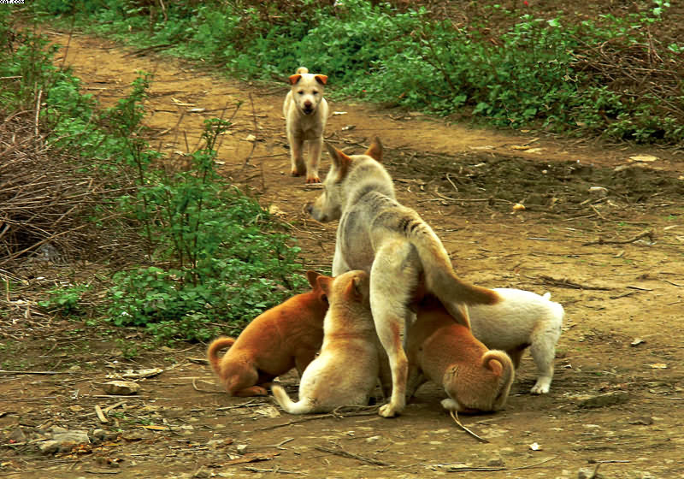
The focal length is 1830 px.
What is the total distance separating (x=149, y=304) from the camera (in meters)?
13.6

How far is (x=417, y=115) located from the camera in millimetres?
26734

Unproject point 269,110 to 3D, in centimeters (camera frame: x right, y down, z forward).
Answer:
(-107, -190, 2709)

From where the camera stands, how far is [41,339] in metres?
12.9

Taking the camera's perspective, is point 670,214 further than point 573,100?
No

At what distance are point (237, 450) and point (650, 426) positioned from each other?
222 centimetres

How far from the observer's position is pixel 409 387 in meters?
11.1

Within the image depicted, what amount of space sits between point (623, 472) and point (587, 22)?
1854 cm

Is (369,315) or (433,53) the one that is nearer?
(369,315)

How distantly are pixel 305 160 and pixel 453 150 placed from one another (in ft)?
6.45

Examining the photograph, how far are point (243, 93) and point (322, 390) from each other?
18.4 meters

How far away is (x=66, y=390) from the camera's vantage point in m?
11.3

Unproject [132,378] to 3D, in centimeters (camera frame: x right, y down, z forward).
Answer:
(-135, 90, 1180)

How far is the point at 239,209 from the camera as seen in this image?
17062 mm

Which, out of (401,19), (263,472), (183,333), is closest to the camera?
(263,472)

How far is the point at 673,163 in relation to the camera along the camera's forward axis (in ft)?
73.3

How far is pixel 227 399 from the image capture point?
11187 millimetres

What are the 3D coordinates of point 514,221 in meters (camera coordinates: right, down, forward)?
(1.78, -0.18, 18.91)

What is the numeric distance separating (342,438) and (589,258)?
7265 mm

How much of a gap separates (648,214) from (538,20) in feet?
25.9

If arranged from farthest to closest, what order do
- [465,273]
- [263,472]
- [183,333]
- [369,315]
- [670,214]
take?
[670,214] > [465,273] > [183,333] > [369,315] > [263,472]

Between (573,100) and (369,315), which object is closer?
(369,315)

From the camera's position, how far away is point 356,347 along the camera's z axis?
10.8 meters
